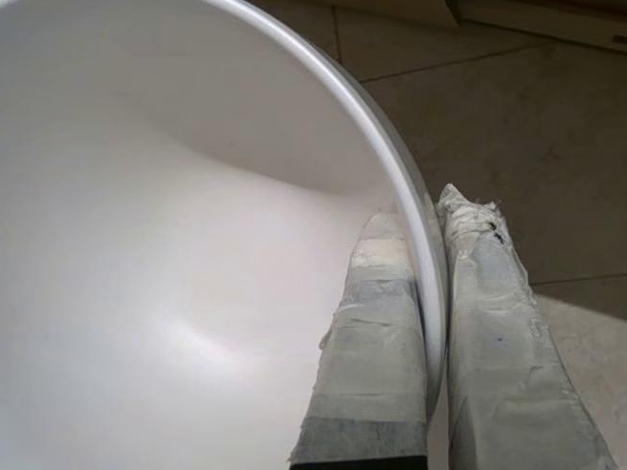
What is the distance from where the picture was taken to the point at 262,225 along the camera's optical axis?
0.162 metres

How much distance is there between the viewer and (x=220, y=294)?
16.5 cm

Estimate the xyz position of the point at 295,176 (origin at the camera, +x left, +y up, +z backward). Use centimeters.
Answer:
(0.4, 1.4, -15.3)

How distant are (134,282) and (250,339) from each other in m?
0.033

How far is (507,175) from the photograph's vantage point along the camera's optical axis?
86.9 centimetres

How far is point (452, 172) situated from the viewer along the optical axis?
896 mm

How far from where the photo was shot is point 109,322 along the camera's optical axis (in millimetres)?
159

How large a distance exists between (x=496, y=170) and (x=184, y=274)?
779 millimetres

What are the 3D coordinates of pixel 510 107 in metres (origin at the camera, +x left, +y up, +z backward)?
(-0.288, 0.184, -0.874)

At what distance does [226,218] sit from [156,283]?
25 mm

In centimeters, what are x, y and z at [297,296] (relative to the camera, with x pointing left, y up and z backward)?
(0.4, -1.6, -16.1)

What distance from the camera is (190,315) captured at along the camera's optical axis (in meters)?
0.166

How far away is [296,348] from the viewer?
0.527 ft

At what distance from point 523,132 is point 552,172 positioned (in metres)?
0.073

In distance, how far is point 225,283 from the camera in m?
0.165

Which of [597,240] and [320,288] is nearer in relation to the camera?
[320,288]

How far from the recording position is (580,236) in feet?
2.724

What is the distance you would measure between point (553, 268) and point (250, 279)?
0.773m

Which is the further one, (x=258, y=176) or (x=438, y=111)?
(x=438, y=111)

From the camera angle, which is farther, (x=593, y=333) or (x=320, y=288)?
(x=593, y=333)

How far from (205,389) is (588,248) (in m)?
0.785
